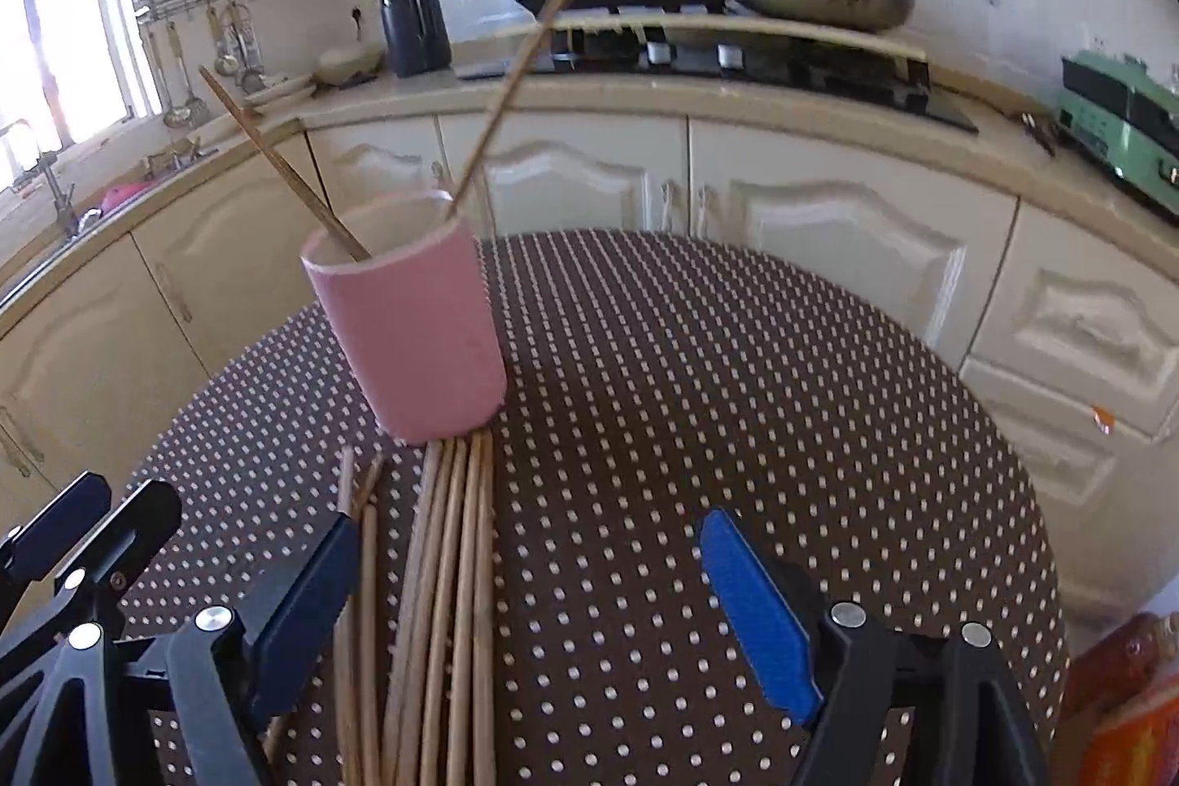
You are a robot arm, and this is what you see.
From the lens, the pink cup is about eight inches away.
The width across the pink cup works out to three inches.
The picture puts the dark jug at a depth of thirty-four inches.
